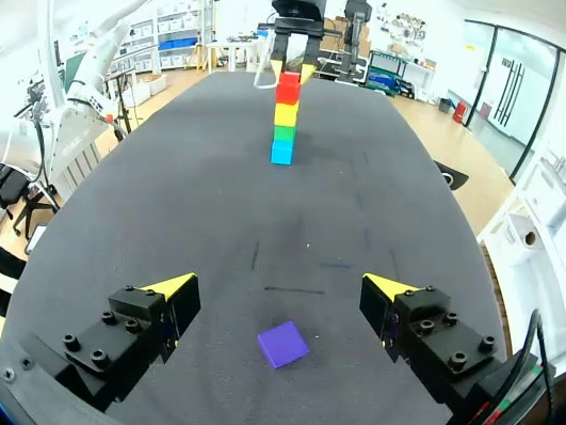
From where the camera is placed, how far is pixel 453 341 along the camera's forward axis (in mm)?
43

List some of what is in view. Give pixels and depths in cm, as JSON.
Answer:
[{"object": "purple cube", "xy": [283, 344], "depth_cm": 14.9}]

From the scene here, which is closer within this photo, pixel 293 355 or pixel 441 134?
pixel 293 355

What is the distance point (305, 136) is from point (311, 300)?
12.37 inches

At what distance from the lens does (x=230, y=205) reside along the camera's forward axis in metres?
0.280

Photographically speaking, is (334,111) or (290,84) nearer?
(290,84)

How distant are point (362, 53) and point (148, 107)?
11.527ft

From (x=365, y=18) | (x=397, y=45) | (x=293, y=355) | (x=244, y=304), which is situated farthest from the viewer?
(x=397, y=45)

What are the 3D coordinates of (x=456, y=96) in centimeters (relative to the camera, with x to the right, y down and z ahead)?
(377.6, -244.8, 330.7)

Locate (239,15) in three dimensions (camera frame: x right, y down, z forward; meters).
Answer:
(-0.878, -3.751, 3.031)

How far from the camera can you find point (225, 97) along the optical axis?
539 mm

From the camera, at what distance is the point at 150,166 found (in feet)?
1.056

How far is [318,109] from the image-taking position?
1.711 feet

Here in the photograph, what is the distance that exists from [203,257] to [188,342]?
92 millimetres

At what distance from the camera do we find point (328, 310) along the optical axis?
200 mm

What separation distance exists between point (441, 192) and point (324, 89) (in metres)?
0.514

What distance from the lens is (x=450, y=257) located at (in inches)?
9.66

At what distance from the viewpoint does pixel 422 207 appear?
0.309 metres
